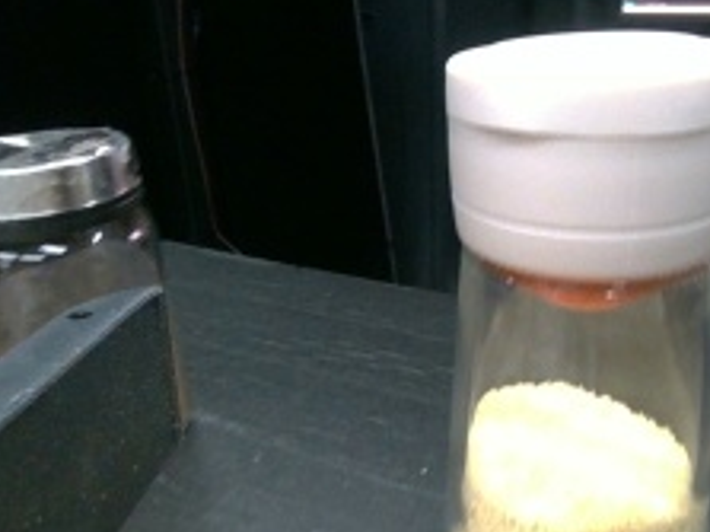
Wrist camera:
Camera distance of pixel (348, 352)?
12.5 inches
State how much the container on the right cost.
Can't tell its price from the photo.
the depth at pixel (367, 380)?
11.5 inches
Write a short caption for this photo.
Two lidded containers on a dark surface
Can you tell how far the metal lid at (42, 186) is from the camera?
8.1 inches
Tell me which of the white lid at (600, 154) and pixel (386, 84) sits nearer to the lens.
the white lid at (600, 154)
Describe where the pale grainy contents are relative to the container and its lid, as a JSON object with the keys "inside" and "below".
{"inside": "clear container on the right", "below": "white lid"}
